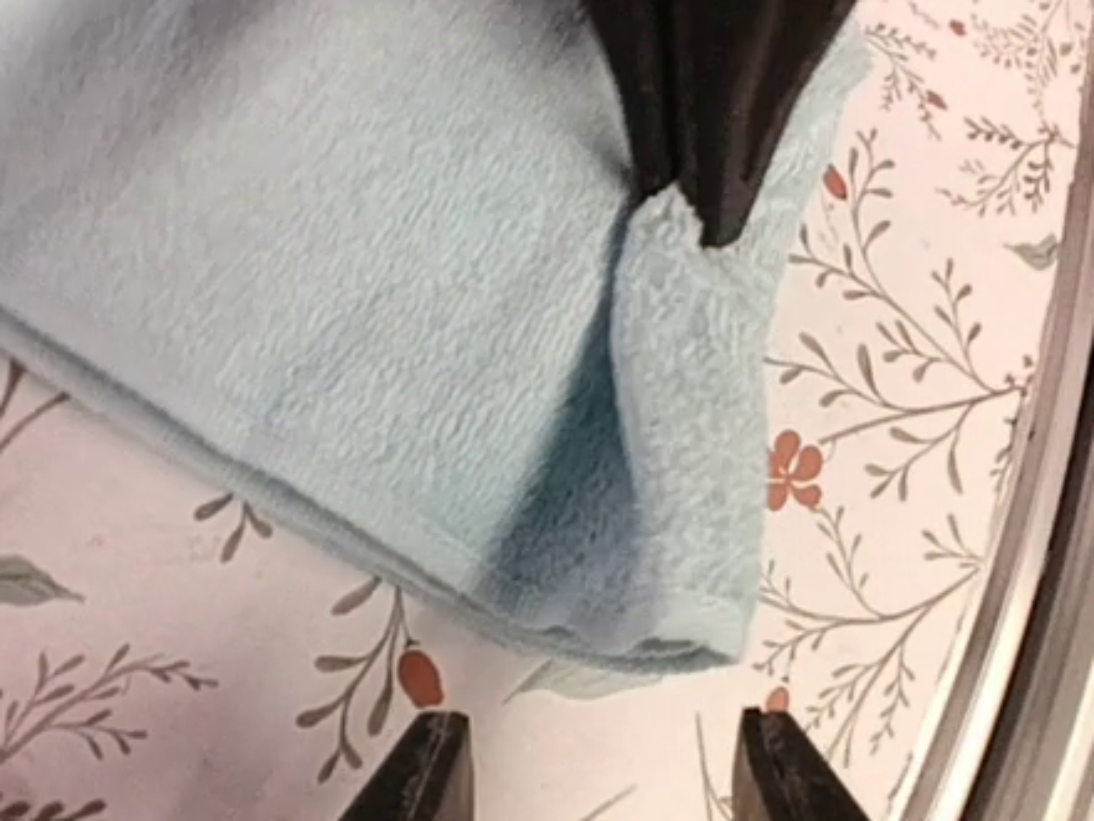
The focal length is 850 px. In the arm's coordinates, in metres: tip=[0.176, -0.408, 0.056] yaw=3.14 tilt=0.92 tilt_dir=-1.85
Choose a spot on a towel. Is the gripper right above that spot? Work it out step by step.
Towel: at (276, 189)
Where the gripper would land: (512, 727)
Offset right in the image ~ -0.051 m
Offset up in the image ~ 0.091 m
Image right, in the arm's axes = (cos(yaw), sin(yaw)) = (cos(3.14), sin(3.14)) = (-1.000, 0.002)
Image up, in the arm's axes = (-sin(yaw), cos(yaw)) = (-0.002, -1.000)
Move = offset right * image right + offset up * image up = -0.051 * (-1.000, 0.002) + 0.091 * (-0.002, -1.000) = (0.051, -0.091) m
Goal = tip + move = (0.176, -0.408) + (0.051, -0.091) = (0.227, -0.499) m
Distance to move = sqrt(0.051**2 + (-0.091)**2) = 0.104 m
Lined up (within 0.02 m)? 0.104 >= 0.02, so no
